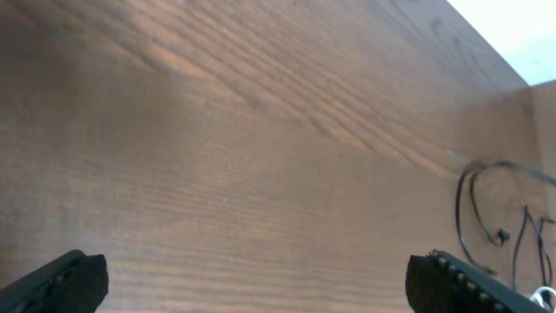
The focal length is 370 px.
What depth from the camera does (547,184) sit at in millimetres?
939

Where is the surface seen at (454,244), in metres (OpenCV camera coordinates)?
(0.253, 0.126, 0.544)

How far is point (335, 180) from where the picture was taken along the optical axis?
38.0 centimetres

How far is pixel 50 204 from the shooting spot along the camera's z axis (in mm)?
202

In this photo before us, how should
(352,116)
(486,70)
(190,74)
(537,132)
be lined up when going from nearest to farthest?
(190,74) < (352,116) < (486,70) < (537,132)

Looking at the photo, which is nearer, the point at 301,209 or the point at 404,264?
the point at 301,209

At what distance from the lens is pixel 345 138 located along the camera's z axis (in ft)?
1.32

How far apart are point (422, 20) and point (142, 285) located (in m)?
0.57

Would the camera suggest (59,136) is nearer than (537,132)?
Yes

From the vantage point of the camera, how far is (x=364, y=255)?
0.39 metres

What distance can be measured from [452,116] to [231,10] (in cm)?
44.6

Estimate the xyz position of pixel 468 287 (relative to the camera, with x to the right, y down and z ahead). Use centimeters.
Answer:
(3.9, 2.7, 7.8)

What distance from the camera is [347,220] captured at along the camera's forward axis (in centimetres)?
38.3

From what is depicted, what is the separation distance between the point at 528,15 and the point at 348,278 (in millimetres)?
680

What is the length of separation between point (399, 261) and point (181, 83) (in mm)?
322

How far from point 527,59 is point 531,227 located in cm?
39.0

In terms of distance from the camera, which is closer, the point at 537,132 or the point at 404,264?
the point at 404,264

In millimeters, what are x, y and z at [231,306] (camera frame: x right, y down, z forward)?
(-35, 111, 275)

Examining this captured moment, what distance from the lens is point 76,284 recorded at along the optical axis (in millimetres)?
85

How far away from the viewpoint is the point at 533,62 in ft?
2.95

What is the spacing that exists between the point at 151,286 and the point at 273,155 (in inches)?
5.74

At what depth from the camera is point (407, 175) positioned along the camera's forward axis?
482 millimetres

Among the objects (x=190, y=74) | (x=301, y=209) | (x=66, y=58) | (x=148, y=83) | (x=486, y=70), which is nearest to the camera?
(x=66, y=58)
